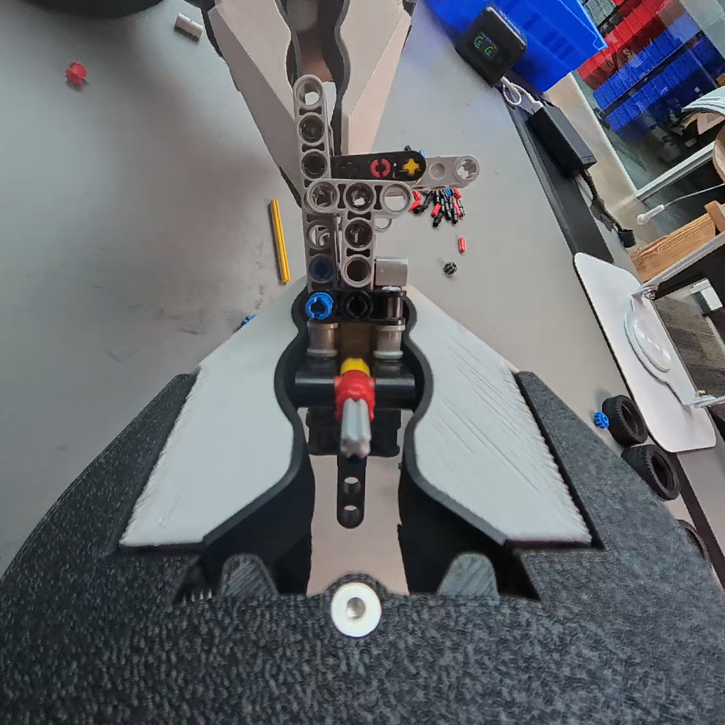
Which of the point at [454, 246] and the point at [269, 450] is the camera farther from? As for the point at [454, 246] and the point at [269, 450], the farther away is the point at [454, 246].
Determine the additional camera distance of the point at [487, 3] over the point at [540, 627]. The distance from the camera to the point at [487, 3] minus the distance to the point at [540, 627] comes out to 47.2 centimetres.
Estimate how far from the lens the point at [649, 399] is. The camera sees the point at [649, 399] at a depth of 44.2 centimetres.
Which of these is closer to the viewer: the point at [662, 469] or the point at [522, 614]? Comparing how far the point at [662, 469] and the point at [522, 614] are from the camera, the nearer is the point at [522, 614].
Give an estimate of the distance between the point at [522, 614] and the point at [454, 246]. Measured in 3D, the distance from the point at [522, 614] to the point at [454, 246] is 33.0 centimetres.
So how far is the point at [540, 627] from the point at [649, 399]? The point at [649, 399] lies at a distance from the point at [540, 627] of about 47.1 centimetres.
